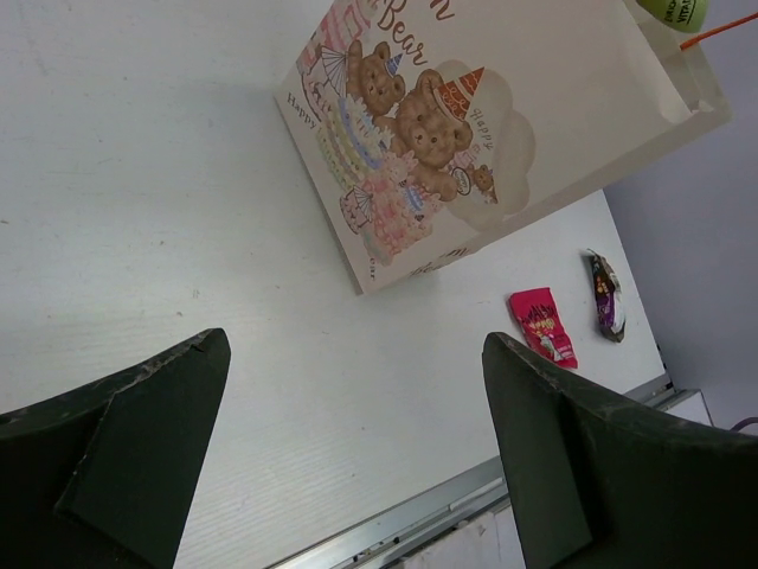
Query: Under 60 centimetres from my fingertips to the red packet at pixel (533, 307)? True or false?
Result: true
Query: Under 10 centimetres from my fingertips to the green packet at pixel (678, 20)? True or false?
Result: false
